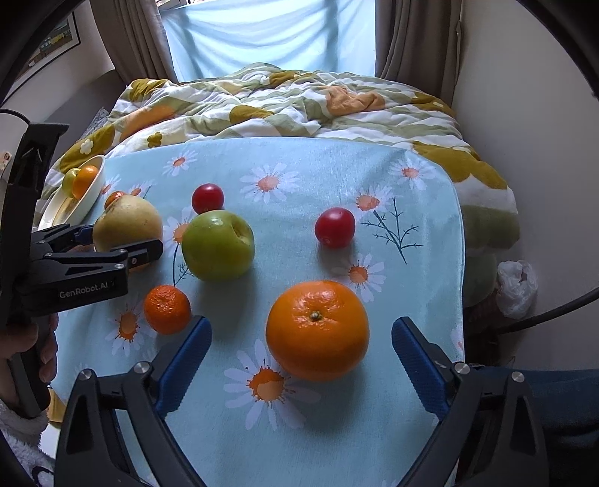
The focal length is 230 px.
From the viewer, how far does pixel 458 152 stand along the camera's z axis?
0.352 metres

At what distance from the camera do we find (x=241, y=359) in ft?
0.467

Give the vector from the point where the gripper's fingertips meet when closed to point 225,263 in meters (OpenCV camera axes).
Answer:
(-0.048, -0.032, 0.011)

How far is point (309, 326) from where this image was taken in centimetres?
10.8

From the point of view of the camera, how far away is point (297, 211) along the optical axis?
0.661 feet

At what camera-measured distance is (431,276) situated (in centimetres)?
15.5

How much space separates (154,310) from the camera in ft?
0.432

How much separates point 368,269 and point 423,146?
47.0 cm

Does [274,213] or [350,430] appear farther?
[274,213]

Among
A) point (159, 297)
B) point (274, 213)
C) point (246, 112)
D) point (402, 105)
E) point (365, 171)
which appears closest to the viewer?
point (159, 297)

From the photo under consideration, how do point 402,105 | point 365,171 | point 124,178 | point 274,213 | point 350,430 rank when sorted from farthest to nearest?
point 402,105 → point 124,178 → point 365,171 → point 274,213 → point 350,430

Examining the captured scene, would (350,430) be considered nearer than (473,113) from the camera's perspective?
Yes

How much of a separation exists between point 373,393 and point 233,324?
10.8 centimetres

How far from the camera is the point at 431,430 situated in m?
0.103

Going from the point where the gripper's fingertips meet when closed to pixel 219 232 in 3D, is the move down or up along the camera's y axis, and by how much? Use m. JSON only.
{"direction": "up", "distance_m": 0.052}

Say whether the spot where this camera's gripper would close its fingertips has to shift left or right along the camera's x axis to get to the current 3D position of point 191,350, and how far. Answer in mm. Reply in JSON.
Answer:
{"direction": "left", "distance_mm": 46}

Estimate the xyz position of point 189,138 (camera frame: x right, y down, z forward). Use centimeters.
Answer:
(-36.3, -38.7, 62.5)

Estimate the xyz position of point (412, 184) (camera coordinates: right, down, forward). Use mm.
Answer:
(117, -75, 211)

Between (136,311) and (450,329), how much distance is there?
23.6 cm

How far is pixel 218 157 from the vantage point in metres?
0.257

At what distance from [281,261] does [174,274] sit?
0.313 ft

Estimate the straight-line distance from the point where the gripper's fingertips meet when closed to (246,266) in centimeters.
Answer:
5.3

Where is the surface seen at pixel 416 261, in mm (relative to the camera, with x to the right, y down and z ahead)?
(94, 4, 169)

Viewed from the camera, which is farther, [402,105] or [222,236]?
[402,105]

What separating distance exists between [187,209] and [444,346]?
247mm

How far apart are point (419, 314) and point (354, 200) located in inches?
4.51

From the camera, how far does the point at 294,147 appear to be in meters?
0.252
